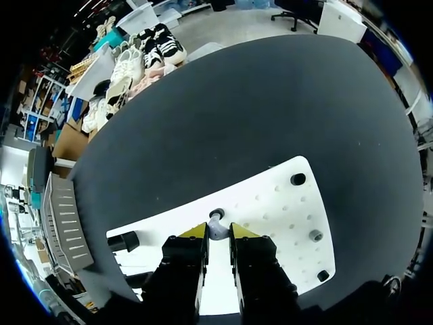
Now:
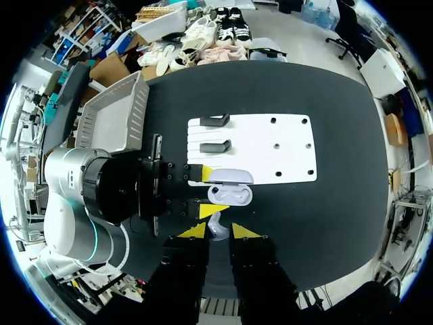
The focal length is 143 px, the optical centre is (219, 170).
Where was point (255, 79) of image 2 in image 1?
[162, 117]
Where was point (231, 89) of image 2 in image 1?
[131, 160]
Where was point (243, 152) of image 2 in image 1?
hidden
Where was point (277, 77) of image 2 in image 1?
[203, 88]
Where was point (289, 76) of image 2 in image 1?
[228, 72]
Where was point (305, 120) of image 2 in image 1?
[298, 173]
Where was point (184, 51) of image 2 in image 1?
[109, 102]
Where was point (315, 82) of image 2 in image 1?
[285, 60]
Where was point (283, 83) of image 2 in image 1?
[220, 94]
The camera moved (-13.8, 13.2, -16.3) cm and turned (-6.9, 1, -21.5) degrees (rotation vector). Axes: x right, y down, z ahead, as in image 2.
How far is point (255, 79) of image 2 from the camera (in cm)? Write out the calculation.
Same point in image 1: (162, 117)
Lens distortion: too large to triangulate
Depth by eye ≈ 31.8 cm
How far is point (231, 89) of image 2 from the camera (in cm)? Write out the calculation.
Same point in image 1: (131, 160)
Lens distortion: too large to triangulate
Depth by eye ≈ 32.6 cm
